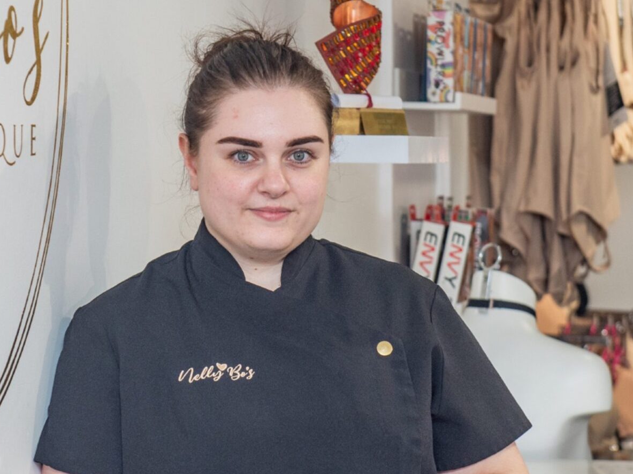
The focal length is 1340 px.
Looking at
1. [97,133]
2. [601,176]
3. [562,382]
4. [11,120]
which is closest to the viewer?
[11,120]

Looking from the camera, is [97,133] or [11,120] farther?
[97,133]

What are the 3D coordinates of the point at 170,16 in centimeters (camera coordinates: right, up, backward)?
(-23, 34, -206)

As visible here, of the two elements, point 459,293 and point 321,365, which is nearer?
point 321,365

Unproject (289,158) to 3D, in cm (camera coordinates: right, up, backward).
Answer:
(-3, 9, -162)

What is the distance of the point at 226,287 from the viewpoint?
1618mm

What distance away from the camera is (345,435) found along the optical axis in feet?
5.09

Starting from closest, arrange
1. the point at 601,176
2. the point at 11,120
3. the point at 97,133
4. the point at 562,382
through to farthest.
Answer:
the point at 11,120 → the point at 97,133 → the point at 562,382 → the point at 601,176

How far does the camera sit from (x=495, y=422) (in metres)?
1.73

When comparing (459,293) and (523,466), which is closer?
(523,466)

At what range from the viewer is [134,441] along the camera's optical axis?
1.52 m

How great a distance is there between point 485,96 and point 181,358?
100 inches

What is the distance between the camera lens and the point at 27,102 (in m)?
1.52

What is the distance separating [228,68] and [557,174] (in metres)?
3.40

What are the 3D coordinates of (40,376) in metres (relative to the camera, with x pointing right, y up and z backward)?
(-0.33, -0.17, -1.60)

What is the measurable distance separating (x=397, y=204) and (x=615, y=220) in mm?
2048

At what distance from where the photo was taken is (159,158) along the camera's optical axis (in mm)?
2042

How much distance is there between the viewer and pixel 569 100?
4804 millimetres

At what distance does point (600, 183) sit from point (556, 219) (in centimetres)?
21

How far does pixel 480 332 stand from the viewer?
2987mm

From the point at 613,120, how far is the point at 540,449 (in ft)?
7.99

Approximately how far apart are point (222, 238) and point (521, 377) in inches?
53.6

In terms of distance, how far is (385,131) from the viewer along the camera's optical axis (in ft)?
8.34
